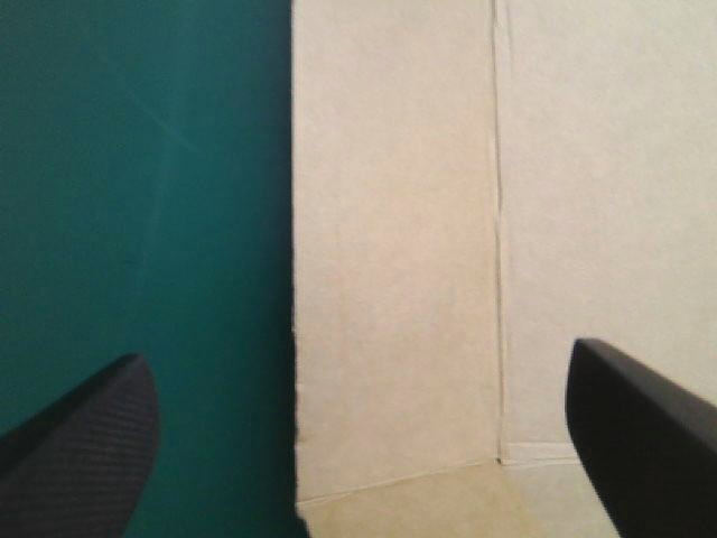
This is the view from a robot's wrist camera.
Which is further off, pixel (22, 323) or pixel (48, 480)?
A) pixel (22, 323)
B) pixel (48, 480)
Answer: A) pixel (22, 323)
Depth of pixel (550, 374) from the viewer?
A) 111 cm
B) 13 cm
C) 26 cm
D) 54 cm
Answer: C) 26 cm
What is the depth value of pixel (136, 71)?
A) 39 cm
B) 27 cm
Answer: B) 27 cm
How distant is pixel (48, 480) from pixel (550, 374)?
A) 23 cm
B) 42 cm
C) 12 cm
D) 78 cm
Answer: A) 23 cm
How far is pixel (161, 368) located from pixel (22, 323)?
A) 4 cm
B) 7 cm
Answer: B) 7 cm
